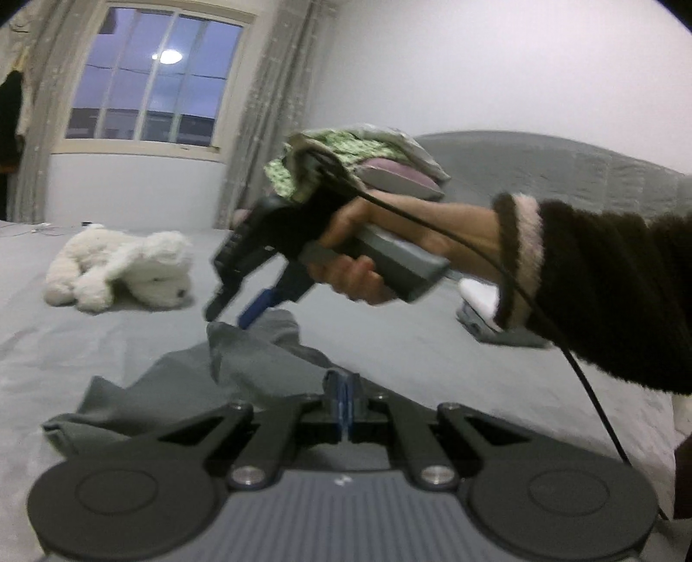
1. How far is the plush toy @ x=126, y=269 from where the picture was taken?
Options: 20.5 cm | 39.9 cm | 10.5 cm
39.9 cm
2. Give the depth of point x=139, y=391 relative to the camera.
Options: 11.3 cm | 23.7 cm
23.7 cm
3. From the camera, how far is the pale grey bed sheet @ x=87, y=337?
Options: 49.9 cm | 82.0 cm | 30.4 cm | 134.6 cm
30.4 cm
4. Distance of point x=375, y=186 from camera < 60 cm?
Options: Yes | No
No
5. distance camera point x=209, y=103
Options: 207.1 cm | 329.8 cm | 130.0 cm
207.1 cm
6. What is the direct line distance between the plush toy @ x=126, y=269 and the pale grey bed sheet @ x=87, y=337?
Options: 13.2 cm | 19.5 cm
13.2 cm
